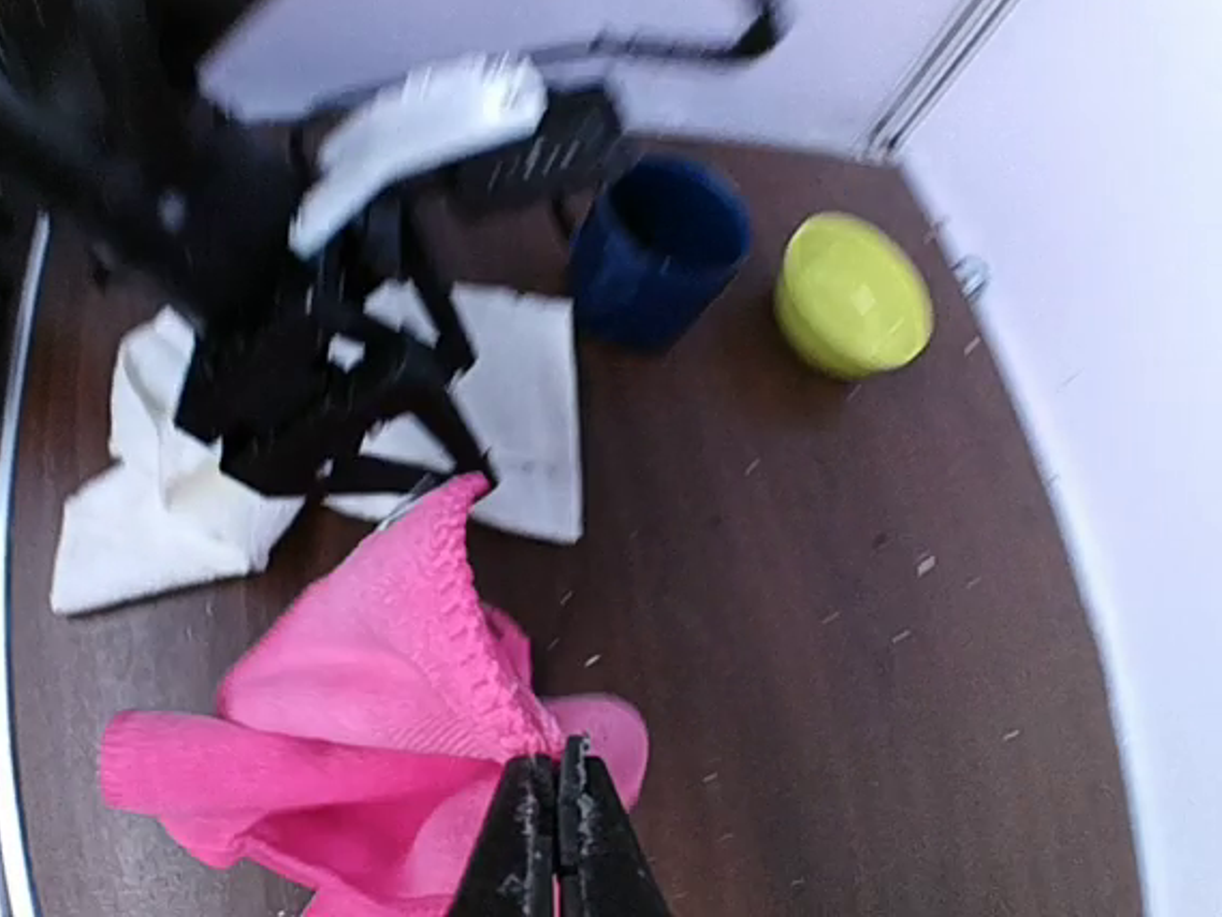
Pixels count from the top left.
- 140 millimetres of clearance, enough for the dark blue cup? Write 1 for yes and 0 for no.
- 1
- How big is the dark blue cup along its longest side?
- Best guess, 116 millimetres.
